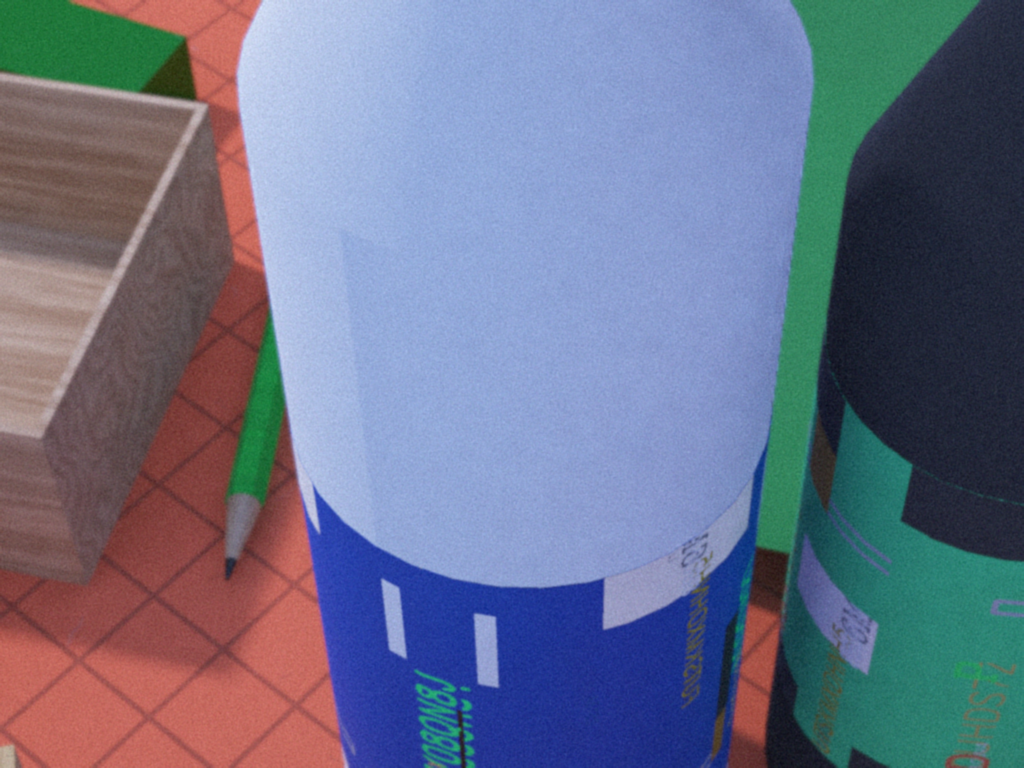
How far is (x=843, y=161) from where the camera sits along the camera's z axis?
624mm

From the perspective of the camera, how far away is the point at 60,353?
1.901ft

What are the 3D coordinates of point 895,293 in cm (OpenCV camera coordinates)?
(6.5, -1.5, 34.0)

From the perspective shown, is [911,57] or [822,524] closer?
[822,524]

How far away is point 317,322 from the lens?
31.0 cm

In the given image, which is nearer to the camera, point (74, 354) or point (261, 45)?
point (261, 45)

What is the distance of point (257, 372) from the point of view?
566 millimetres

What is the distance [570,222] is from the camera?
0.279 metres

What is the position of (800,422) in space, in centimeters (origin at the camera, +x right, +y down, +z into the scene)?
(8.0, 1.1, 55.7)

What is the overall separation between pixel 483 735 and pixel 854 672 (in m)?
0.086

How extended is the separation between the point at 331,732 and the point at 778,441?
0.478 feet

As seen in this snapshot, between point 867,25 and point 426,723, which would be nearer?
point 426,723

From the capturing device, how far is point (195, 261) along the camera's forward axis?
571 millimetres

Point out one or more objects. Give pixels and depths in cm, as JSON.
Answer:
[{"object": "pencil", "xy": [255, 447], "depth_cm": 54.7}]

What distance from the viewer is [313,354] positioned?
0.319m

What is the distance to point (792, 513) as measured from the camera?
0.521 m

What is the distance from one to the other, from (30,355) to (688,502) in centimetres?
29.6

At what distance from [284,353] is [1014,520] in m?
0.133
